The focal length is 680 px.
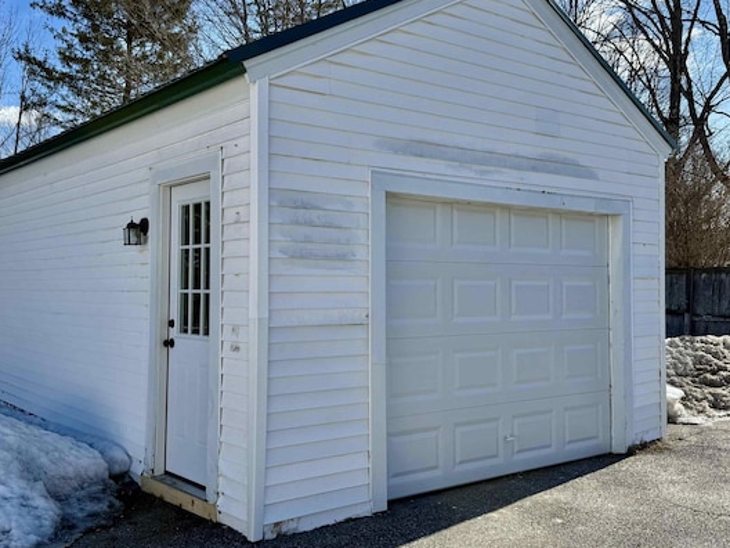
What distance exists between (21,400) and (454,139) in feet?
17.5

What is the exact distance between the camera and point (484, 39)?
5332 millimetres

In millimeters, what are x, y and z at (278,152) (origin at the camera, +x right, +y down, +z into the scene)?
(-526, -735, 4100)

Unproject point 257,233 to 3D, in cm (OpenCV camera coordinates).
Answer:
(-63, -24, 399)

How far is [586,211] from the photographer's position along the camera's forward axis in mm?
5929

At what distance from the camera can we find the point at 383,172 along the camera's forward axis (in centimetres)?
460

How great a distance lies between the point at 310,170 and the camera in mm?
4237

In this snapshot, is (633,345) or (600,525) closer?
(600,525)

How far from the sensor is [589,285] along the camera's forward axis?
6059 millimetres

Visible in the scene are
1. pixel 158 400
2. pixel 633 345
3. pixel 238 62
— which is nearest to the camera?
pixel 238 62

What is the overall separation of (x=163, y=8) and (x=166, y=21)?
30 centimetres

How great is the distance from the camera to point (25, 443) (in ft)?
15.3

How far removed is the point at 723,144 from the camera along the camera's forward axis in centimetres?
1676

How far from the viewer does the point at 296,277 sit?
4.16m

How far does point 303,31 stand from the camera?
13.7 feet

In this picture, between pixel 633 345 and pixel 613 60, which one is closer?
pixel 633 345

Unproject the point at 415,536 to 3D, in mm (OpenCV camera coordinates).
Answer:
(301, 1571, 4093)

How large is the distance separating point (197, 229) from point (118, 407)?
5.60 ft

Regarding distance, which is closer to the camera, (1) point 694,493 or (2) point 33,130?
(1) point 694,493

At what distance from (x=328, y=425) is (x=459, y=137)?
7.63 ft

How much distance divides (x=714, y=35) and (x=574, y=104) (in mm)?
13874

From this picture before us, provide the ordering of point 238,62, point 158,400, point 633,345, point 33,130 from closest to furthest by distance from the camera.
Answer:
1. point 238,62
2. point 158,400
3. point 633,345
4. point 33,130

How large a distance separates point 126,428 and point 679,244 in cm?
1115
